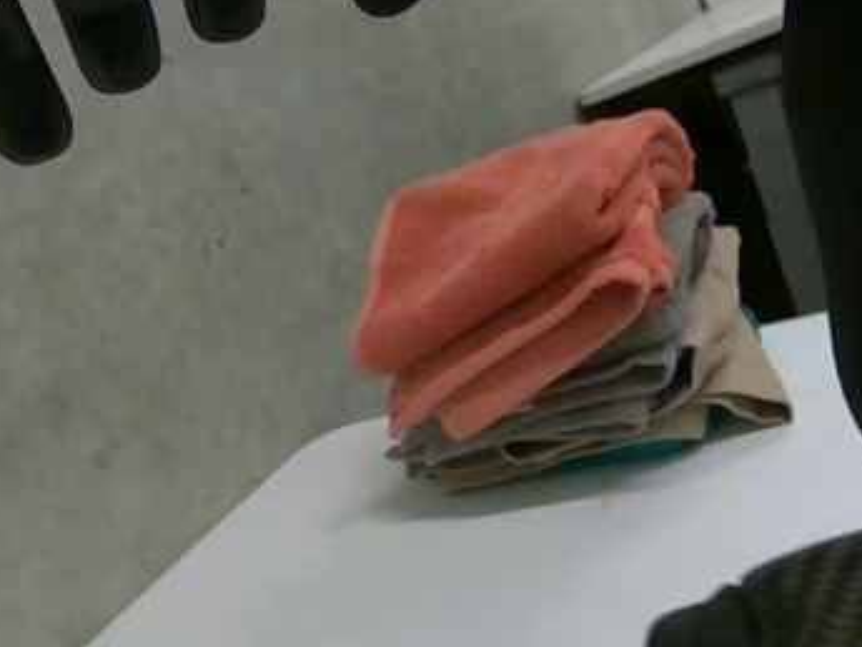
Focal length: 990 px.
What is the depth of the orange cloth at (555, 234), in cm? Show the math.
Real size: about 21.3 cm
Opposite edges: (365, 306), (691, 183)
Size in pixels = sqrt((691 - 365)^2 + (306 - 183)^2) = 348 px
Distance from the camera = focal length * real size / size in pixels = 990 * 21.3 / 348 = 60.6 cm
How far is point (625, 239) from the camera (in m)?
0.515
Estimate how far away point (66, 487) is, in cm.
73.5
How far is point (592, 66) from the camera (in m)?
1.831
